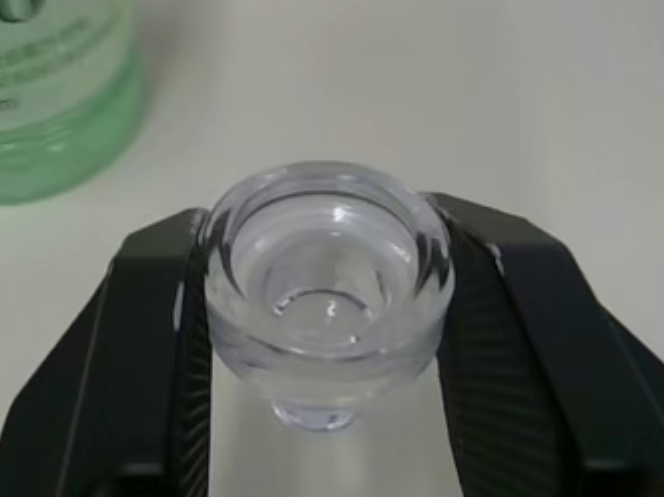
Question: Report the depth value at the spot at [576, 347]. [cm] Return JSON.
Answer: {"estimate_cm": 7}

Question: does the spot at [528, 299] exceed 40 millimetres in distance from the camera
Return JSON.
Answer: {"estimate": true}

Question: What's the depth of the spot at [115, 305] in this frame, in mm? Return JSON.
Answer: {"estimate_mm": 71}

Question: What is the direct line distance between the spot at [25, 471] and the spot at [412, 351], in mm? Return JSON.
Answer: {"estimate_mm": 40}

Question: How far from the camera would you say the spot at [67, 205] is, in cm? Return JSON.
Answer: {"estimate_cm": 17}

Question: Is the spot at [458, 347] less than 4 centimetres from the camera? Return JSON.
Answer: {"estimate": false}

